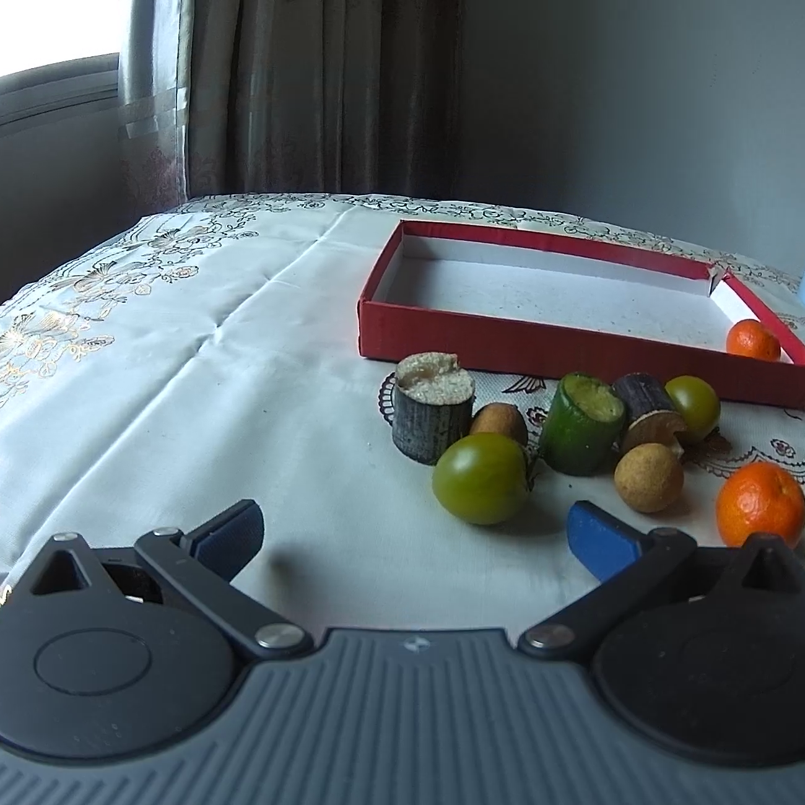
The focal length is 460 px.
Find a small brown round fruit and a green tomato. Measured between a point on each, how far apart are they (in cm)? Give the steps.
Small brown round fruit: pixel (647, 474), depth ≈ 16.3 cm
Green tomato: pixel (478, 479), depth ≈ 15.2 cm
Gap in the image plane ≈ 7.0 cm
Depth gap = 16.3 − 15.2 = 1.1 cm
Straight-line distance = √(gap in the image plane² + depth gap²) = √(7.0² + 1.1²) = 7.1 cm
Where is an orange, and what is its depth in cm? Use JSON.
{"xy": [750, 339], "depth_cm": 25.1}
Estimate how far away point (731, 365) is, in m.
0.224
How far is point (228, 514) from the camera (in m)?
0.119
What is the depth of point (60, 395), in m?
0.208
